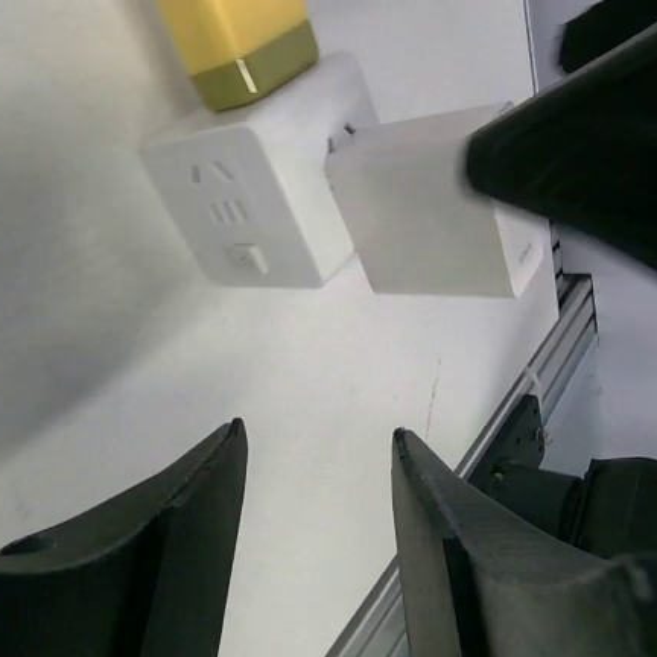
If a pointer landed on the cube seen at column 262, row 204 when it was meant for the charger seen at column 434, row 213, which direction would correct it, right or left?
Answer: right
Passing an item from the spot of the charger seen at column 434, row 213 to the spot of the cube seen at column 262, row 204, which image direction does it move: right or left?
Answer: left
